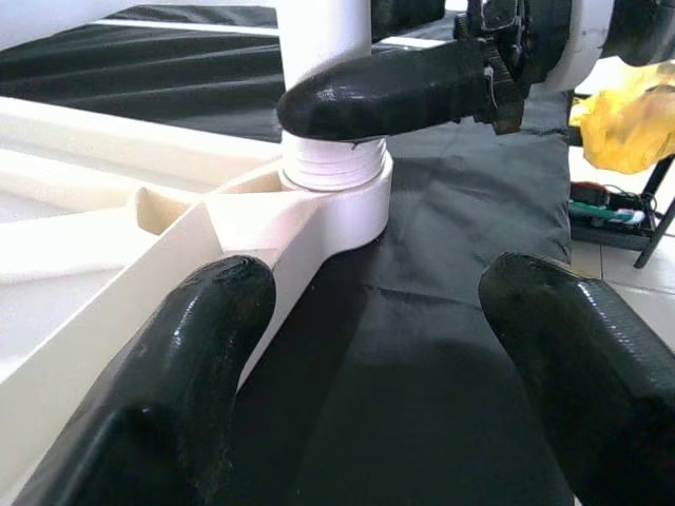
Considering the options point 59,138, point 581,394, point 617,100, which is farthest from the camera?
point 617,100

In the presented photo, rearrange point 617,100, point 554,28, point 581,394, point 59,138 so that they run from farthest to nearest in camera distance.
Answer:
point 617,100 > point 59,138 > point 554,28 > point 581,394

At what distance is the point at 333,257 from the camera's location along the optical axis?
221 mm

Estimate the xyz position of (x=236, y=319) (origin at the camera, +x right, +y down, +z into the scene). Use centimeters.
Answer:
(-1.9, 1.2, 7.9)

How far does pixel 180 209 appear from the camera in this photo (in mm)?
198

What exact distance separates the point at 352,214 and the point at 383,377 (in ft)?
0.251

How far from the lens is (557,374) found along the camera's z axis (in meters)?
0.072

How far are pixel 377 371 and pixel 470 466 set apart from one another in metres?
0.047

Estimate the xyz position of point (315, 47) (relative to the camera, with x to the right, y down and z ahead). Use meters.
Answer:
(-0.009, -0.075, 0.154)

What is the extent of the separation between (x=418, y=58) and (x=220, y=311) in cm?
10.8

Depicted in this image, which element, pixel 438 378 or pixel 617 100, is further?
pixel 617 100

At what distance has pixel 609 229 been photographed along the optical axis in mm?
970

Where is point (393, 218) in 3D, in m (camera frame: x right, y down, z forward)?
(0.030, -0.020, 0.243)

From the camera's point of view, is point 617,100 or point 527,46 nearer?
point 527,46

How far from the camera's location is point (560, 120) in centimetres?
32.2

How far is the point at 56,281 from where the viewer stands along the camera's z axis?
189mm

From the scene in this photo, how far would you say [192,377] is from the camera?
62 mm

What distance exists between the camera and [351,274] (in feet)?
0.692

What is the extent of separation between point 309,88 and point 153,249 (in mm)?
81

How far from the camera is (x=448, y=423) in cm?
15.0

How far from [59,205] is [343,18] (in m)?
0.186

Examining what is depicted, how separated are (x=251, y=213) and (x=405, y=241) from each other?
0.083 m

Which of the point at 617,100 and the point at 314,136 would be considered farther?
the point at 617,100
